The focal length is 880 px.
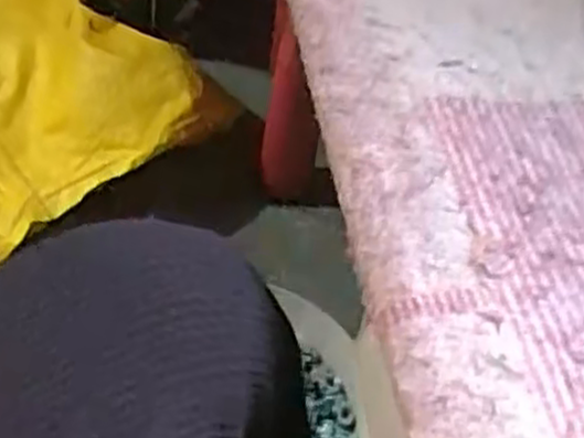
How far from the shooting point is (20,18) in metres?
0.966

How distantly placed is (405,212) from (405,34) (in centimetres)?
9.5

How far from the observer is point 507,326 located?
304 mm

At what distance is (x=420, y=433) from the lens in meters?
0.285

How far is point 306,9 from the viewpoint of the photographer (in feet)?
1.327

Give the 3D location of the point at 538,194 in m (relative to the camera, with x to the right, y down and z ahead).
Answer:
(0.097, -0.010, 0.349)

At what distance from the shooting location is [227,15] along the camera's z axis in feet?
3.260

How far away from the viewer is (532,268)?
0.323 meters

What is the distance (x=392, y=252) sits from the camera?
32.3 cm

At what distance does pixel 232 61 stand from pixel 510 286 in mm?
796

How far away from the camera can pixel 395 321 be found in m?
0.307

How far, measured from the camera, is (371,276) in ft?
1.049

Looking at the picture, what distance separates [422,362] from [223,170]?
62.4 centimetres

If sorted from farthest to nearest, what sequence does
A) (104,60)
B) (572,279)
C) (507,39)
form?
(104,60) → (507,39) → (572,279)

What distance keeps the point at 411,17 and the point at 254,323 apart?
15.3 centimetres

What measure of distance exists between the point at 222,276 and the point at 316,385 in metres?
0.336

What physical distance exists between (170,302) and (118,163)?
0.471 meters

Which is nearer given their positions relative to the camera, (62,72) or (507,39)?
(507,39)

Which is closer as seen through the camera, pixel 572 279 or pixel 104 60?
pixel 572 279

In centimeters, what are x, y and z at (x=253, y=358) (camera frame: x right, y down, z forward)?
(-1.7, 6.3, 39.9)

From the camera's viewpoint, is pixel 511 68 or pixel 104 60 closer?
pixel 511 68

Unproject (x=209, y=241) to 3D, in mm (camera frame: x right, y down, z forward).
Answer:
(-34, 9, 360)

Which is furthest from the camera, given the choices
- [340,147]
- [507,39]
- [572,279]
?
[507,39]
